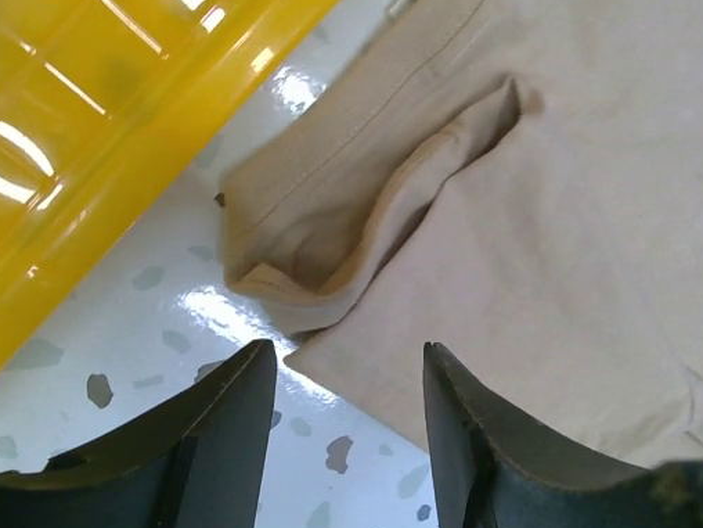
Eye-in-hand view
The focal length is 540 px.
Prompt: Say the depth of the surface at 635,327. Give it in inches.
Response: 10.4

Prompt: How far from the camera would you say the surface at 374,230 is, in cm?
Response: 20.0

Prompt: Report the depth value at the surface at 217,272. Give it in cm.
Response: 19.7

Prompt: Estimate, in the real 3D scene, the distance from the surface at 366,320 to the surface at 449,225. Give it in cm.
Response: 5.1

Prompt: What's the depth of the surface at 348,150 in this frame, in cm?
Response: 19.6

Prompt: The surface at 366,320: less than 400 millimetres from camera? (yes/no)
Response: yes

